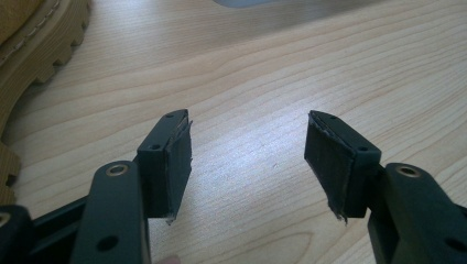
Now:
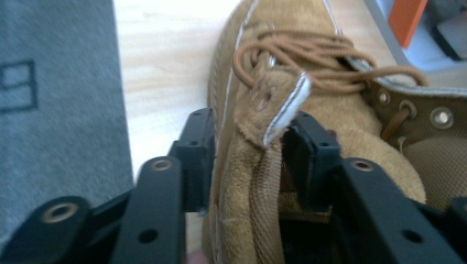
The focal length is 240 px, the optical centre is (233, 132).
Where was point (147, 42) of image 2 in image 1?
out of view
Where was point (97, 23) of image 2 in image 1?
out of view
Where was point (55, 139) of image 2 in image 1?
out of view
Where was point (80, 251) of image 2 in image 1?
on the gripper
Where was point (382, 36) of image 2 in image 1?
out of view
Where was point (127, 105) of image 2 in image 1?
out of view
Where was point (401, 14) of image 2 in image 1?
out of view
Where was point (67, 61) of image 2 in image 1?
out of view
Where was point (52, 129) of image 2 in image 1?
out of view
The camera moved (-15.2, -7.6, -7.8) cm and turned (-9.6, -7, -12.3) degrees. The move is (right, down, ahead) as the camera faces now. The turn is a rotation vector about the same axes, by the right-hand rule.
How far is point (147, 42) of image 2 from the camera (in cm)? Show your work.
In image 1: out of view, so can't triangulate
Depth ≈ 23.4 cm
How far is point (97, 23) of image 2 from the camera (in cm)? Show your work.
In image 1: out of view, so can't triangulate
Depth ≈ 92.5 cm
